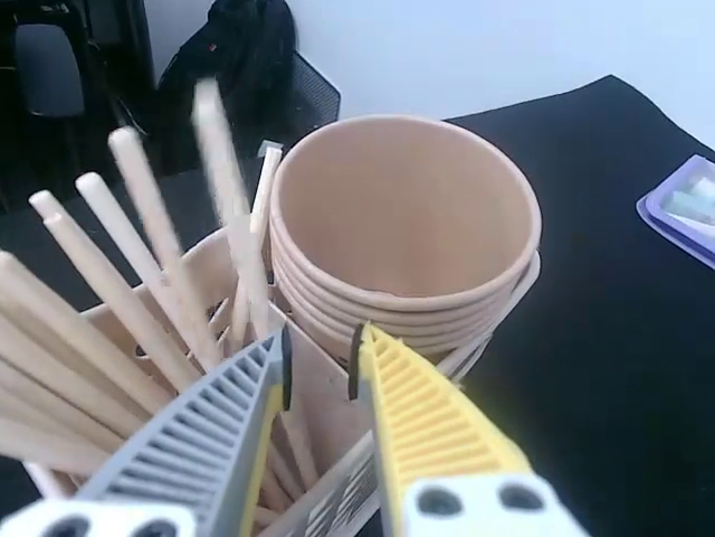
Q: Estimate depth: pixel 654,383.
(A) 33.6 cm
(B) 66.8 cm
A: (A)
Q: depth of pixel 689,360
(A) 20.0 cm
(B) 35.2 cm
A: (B)
Q: Find the depth of pixel 688,497.
(A) 134.7 cm
(B) 62.1 cm
(C) 28.6 cm
A: (C)
